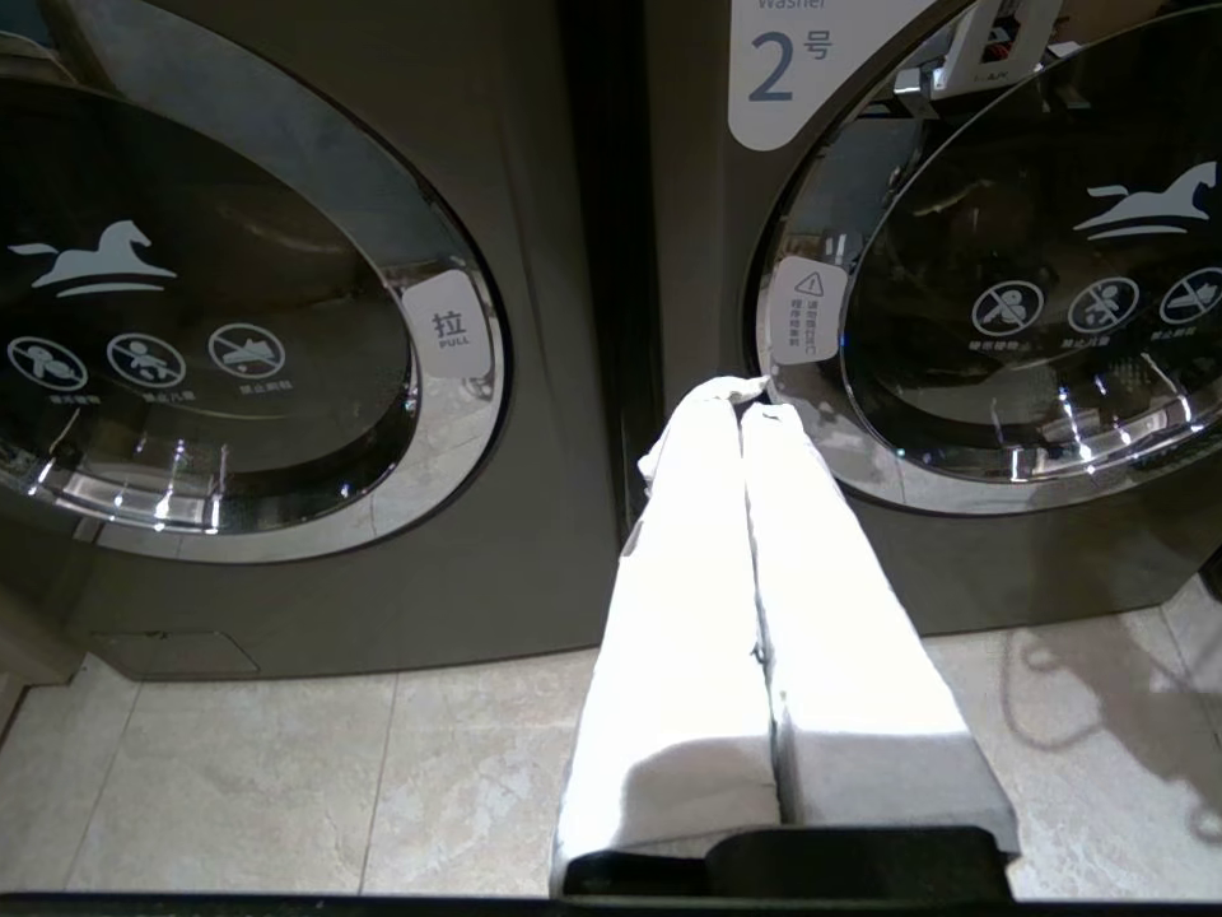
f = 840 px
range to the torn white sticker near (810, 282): 60.4 centimeters
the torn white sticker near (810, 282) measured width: 5.4 centimeters
